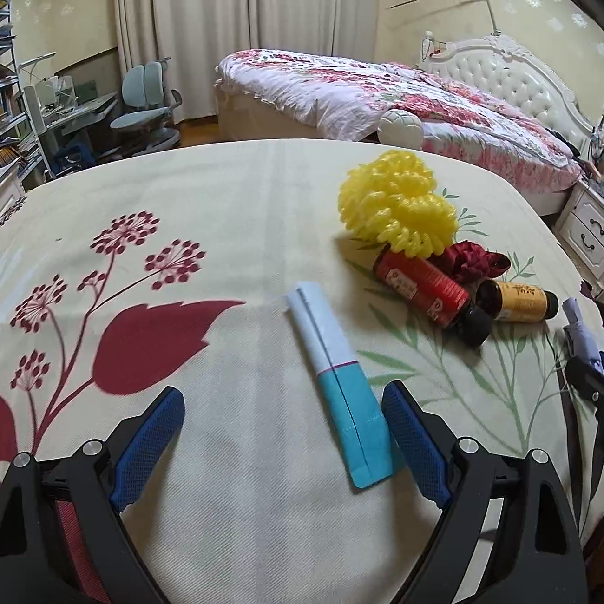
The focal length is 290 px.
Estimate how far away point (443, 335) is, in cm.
13.3
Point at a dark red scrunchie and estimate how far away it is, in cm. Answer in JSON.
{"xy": [473, 259], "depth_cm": 13.8}
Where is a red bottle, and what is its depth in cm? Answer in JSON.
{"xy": [423, 288], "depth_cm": 12.9}
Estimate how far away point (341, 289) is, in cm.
15.2
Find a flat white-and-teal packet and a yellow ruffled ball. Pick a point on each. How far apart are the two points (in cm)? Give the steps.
Flat white-and-teal packet: pixel (338, 380), depth: about 11.2 cm
Yellow ruffled ball: pixel (395, 209), depth: about 11.6 cm
Difference in the image plane: about 7.9 cm
Depth difference = 11.6 - 11.2 = 0.4 cm
Total distance = sqrt(difference in the image plane^2 + depth difference^2) = sqrt(7.9^2 + 0.4^2) = 7.9 cm
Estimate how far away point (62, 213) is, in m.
0.224
